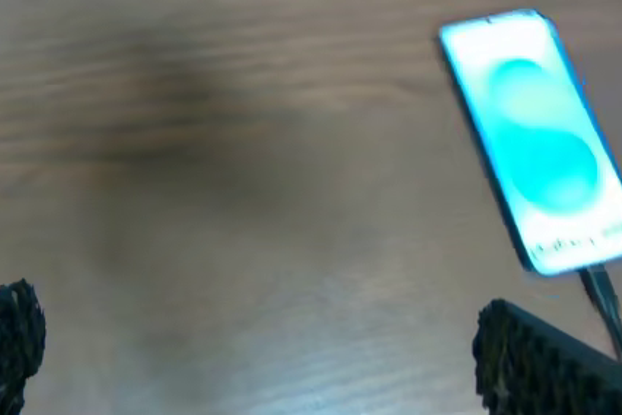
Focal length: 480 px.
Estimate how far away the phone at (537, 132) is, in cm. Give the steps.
Real size ≈ 16.1 cm
Edges: (491, 16), (590, 264)
Apparent size = √((590 - 491)² + (264 - 16)²) = 267 px
Depth = focal length × real size / apparent size = 480 × 16.1 / 267 = 28.9 cm
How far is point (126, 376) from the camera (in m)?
0.24
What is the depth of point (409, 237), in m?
0.27
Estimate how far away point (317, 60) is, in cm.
29.7
